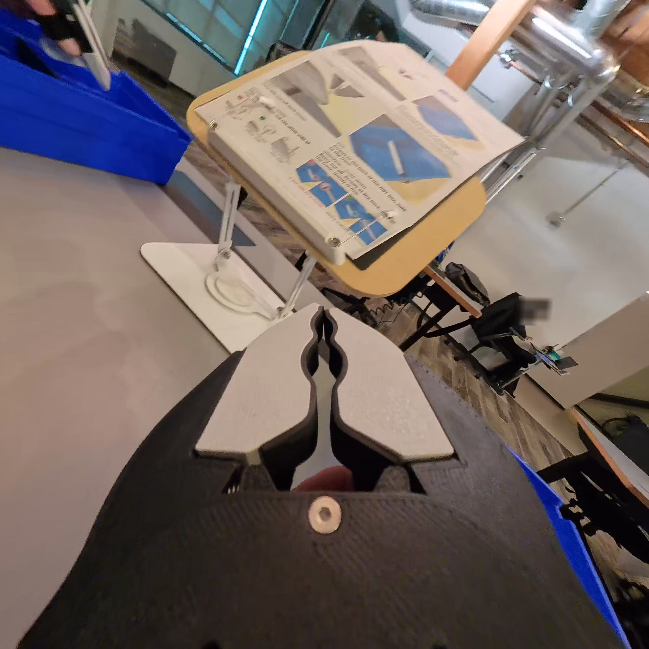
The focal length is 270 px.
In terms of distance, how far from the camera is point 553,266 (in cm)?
366.6

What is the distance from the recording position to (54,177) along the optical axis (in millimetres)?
353

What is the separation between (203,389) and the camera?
0.081m

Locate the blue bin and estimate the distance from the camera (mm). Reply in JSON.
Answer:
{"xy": [80, 120], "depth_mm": 359}

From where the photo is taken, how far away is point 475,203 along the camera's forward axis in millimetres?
333

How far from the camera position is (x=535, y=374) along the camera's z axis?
476.0 centimetres

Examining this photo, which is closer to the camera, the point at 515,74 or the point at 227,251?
the point at 227,251

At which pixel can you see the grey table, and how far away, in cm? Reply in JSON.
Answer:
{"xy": [70, 316], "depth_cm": 24.3}

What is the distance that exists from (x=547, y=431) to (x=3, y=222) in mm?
5681

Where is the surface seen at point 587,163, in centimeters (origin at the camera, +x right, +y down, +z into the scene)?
(318.0, -194.8, 328.6)

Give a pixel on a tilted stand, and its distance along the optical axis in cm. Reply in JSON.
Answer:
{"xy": [379, 279], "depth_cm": 28.7}

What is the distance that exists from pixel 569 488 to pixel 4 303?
394.3cm

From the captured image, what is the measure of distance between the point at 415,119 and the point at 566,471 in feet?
7.787

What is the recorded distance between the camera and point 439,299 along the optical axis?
5.302ft

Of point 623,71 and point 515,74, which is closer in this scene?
point 623,71

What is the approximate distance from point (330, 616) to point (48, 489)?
0.709ft

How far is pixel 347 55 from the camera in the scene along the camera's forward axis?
393 millimetres

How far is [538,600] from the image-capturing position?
4.1 centimetres

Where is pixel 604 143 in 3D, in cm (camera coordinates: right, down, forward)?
(327.2, -212.1, 318.5)

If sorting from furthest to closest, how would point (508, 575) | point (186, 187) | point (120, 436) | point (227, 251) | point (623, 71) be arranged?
point (623, 71) → point (186, 187) → point (227, 251) → point (120, 436) → point (508, 575)
